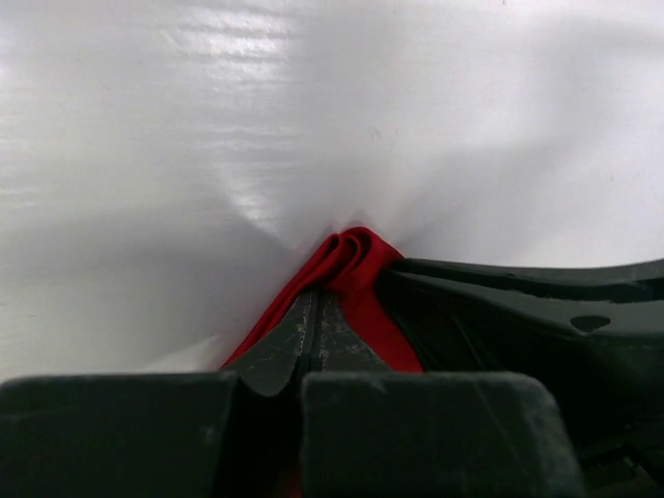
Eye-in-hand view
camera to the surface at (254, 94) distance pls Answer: Roughly 11.7 centimeters.
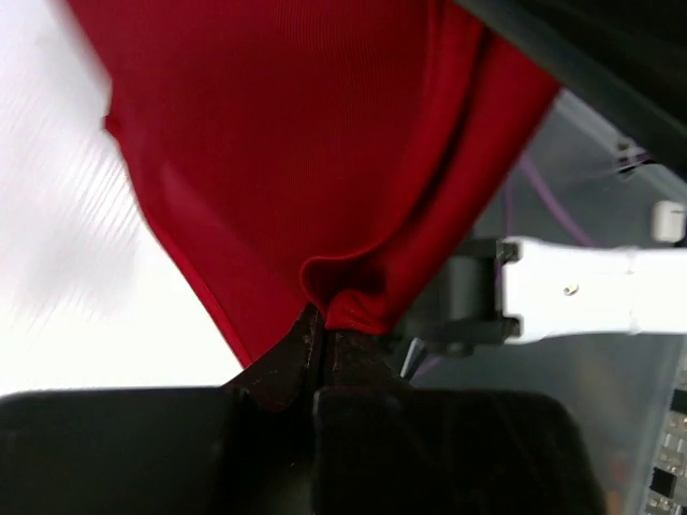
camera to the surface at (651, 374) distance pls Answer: Roughly 56.3 centimeters.
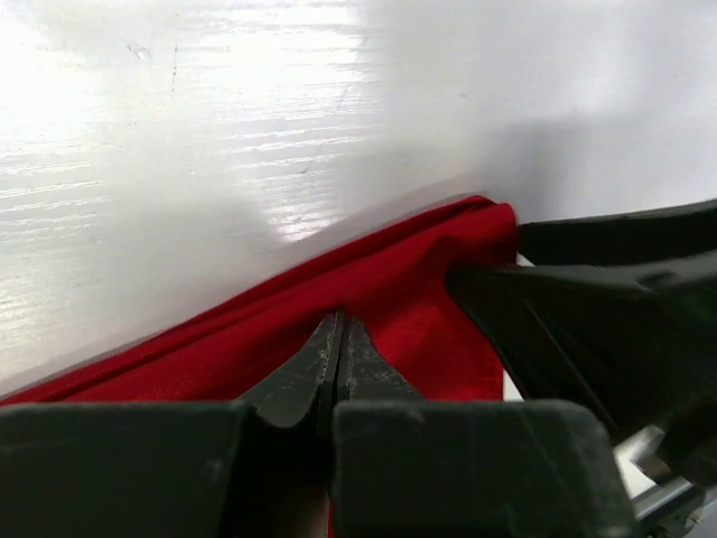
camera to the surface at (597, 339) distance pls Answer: Roughly 12.9 centimeters.
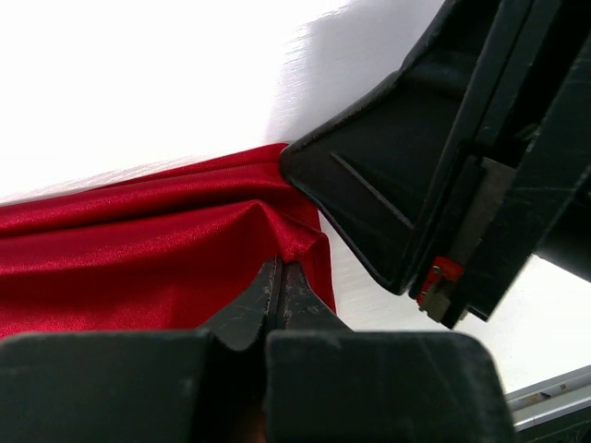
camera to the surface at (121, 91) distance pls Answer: Roughly 15.0 centimeters.
